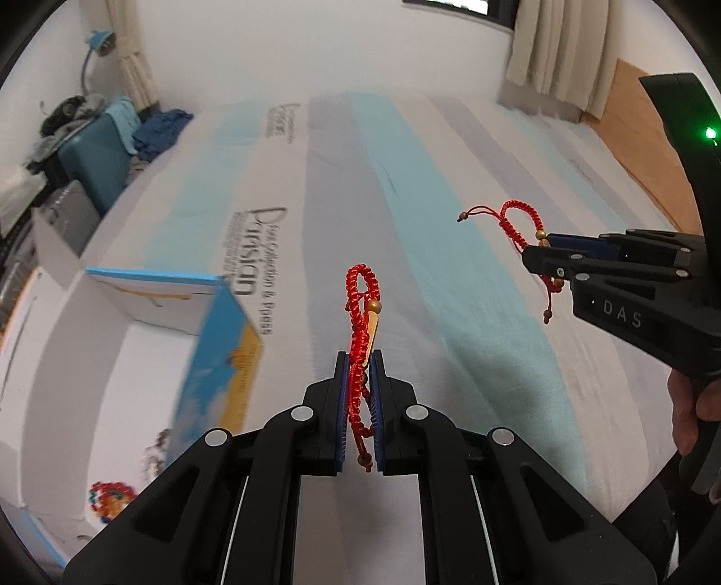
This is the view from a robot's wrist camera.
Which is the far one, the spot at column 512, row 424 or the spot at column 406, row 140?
The spot at column 406, row 140 sits farther back.
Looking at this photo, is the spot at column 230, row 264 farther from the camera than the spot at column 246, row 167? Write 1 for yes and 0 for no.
0
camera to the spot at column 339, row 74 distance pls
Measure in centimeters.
Estimated at 78.7 cm.
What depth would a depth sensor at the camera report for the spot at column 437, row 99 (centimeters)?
84.6 cm.
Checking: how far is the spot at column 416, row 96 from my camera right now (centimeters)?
Somewhere near 85.4 cm.
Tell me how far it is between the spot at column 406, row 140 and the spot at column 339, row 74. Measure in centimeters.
Roughly 47.8 cm.
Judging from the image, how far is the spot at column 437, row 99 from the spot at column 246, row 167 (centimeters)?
Around 78.3 cm.
